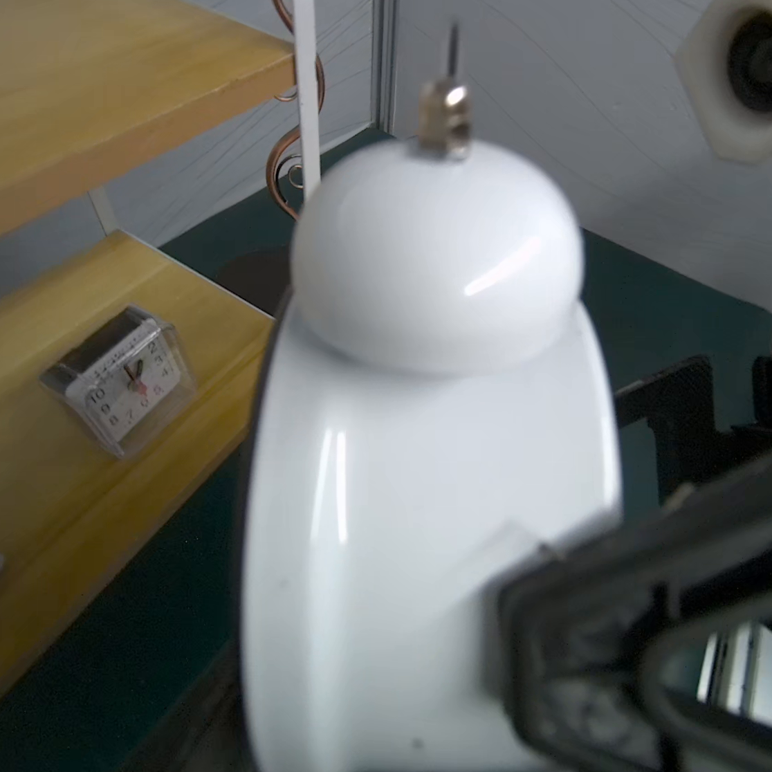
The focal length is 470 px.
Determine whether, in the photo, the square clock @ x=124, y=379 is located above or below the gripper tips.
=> above
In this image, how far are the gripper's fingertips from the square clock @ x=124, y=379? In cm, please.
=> 21.3 cm
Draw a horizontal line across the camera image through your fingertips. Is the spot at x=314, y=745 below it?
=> yes
